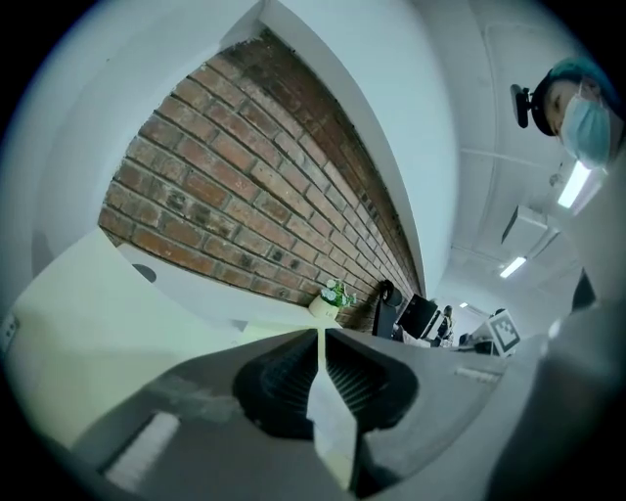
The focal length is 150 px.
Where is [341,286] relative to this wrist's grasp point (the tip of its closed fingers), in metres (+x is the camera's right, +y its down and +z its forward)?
(0.104, 0.090, 0.504)

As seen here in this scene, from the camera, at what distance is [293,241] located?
0.490m

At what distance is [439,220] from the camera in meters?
1.090

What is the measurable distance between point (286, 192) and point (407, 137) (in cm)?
53.2

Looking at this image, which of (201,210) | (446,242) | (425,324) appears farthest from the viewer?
(446,242)

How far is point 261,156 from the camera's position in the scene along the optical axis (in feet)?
1.115

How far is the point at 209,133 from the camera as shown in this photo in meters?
0.246

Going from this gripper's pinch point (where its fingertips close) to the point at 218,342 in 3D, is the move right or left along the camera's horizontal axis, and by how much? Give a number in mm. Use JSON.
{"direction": "left", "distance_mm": 171}

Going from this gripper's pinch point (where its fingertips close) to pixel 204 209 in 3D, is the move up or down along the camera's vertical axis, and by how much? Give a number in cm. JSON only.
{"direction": "up", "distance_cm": 15.8}

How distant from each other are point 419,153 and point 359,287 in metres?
0.778

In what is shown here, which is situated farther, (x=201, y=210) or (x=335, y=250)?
(x=335, y=250)

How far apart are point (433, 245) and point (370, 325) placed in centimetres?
98.0

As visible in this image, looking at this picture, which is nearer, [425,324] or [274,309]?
[274,309]

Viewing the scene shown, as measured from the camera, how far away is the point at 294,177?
0.418m

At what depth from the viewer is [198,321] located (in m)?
0.212

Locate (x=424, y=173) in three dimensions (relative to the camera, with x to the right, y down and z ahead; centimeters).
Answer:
(58.4, -42.2, 62.8)

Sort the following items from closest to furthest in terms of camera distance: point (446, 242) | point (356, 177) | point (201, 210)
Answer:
1. point (201, 210)
2. point (356, 177)
3. point (446, 242)

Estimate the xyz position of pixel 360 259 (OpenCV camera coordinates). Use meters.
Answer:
(0.237, 0.038, 0.761)

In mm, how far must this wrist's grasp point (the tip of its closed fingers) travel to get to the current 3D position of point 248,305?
342

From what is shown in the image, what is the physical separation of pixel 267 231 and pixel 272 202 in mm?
87

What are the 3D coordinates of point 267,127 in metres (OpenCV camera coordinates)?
(-0.128, -0.335, 0.316)

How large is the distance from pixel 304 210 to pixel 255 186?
174 mm

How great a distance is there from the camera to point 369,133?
1.341ft

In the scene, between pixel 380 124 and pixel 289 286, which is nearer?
pixel 380 124

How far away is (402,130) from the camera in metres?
0.414

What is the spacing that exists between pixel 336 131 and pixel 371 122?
0.407ft

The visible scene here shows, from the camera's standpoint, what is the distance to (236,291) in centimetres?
40.2
